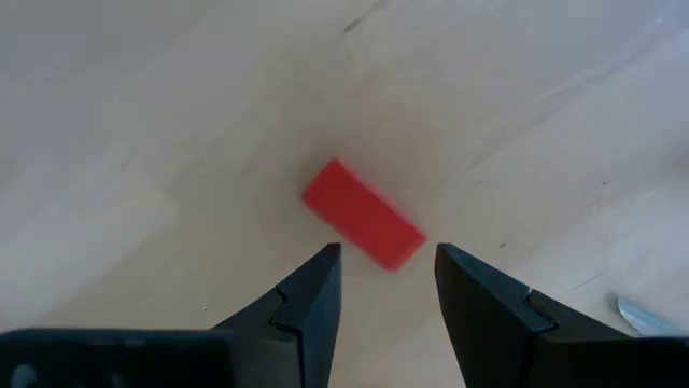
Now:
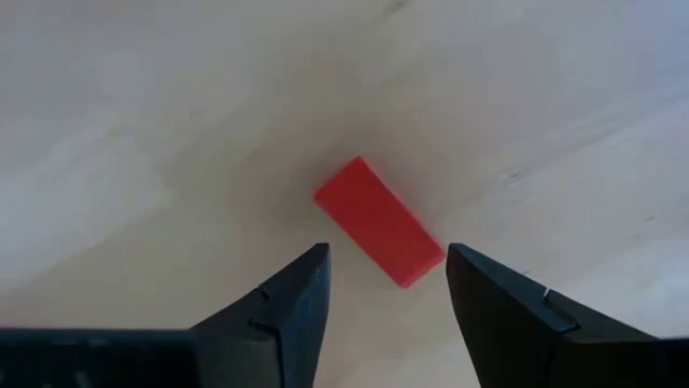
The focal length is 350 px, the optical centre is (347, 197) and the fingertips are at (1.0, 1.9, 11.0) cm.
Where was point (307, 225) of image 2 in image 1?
[297, 224]
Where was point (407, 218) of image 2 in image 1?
[386, 209]
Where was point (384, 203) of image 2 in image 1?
[361, 195]
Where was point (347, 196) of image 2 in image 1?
[330, 195]
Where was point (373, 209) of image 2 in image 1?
[351, 202]
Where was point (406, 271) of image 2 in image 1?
[391, 256]
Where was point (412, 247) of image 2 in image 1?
[395, 234]
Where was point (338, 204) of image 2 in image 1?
[323, 202]
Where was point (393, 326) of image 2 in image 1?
[384, 309]
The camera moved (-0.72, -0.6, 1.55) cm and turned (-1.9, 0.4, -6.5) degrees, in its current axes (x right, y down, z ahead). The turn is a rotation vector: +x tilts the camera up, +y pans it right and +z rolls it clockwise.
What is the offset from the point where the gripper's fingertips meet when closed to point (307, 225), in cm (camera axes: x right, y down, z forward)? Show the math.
In image 1: (297, 224)
Lens distortion: small
With the camera's turn undone = (297, 224) rotated by (1.9, -0.4, 6.5) degrees = (293, 206)
Disparity in y = 206 - 225 = -19 px
Pixels from centre = 206 - 197 = 9 px
Depth = (focal length * move down - pixels from centre * move ahead) / disparity = (350 * (-0.6) - 9 * 1.55) / (-19) = (-210 - 13.95) / (-19) = -223.95 / (-19) = 11.8 cm
Right of the camera = (x - centre x) * depth / focal length = (307 - 347) * 11.8 / 350 = -1.3 cm
Down from the camera = (y - centre y) * depth / focal length = (225 - 197) * 11.8 / 350 = 0.9 cm
From the fingertips = (right, down, depth) - fingertips = (-1.3, 0.9, 11.8) - (1.0, 1.9, 11.0) = (-2.3, -1.0, 0.8) cm
Would closing now pinch that exact spot? maybe
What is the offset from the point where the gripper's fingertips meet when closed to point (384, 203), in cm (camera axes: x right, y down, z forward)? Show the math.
In image 1: (361, 195)
Lens distortion: small
With the camera's turn undone = (361, 195) rotated by (1.9, -0.4, 6.5) degrees = (359, 185)
Disparity in x = 359 - 384 = -25 px
Pixels from centre = 359 - 347 = 12 px
Depth = (focal length * move right - pixels from centre * move ahead) / disparity = (350 * (-0.72) - 12 * 1.55) / (-25) = (-252 - 18.6) / (-25) = -270.6 / (-25) = 10.8 cm
Right of the camera = (x - centre x) * depth / focal length = (384 - 347) * 10.8 / 350 = 1.1 cm
Down from the camera = (y - centre y) * depth / focal length = (203 - 197) * 10.8 / 350 = 0.2 cm
From the fingertips = (right, down, depth) - fingertips = (1.1, 0.2, 10.8) - (1.0, 1.9, 11.0) = (0.1, -1.7, -0.2) cm
Would closing now pinch that exact spot? maybe
